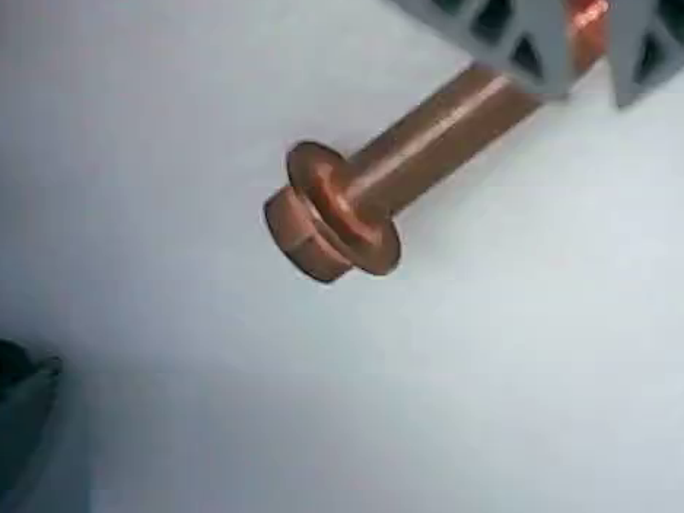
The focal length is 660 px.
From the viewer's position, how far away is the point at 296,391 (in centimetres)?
18.3

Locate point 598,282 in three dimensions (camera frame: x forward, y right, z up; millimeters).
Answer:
(197, 78, -8)

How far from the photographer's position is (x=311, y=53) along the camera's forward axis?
22.4cm

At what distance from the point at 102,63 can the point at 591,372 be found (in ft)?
0.619

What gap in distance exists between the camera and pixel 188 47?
8.97 inches

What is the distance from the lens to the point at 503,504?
0.548 feet

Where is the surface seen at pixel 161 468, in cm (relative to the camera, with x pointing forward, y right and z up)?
(17.4, -4.6, -5.4)

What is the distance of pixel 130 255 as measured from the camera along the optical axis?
20.4 cm

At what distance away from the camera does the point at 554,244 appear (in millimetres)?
203

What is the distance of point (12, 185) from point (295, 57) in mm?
100

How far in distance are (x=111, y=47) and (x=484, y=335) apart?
160 mm

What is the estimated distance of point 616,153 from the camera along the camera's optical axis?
0.216 meters

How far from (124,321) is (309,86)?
0.097 m

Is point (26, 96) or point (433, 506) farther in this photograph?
point (26, 96)

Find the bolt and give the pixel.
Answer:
(400, 168)

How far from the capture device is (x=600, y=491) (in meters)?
0.168
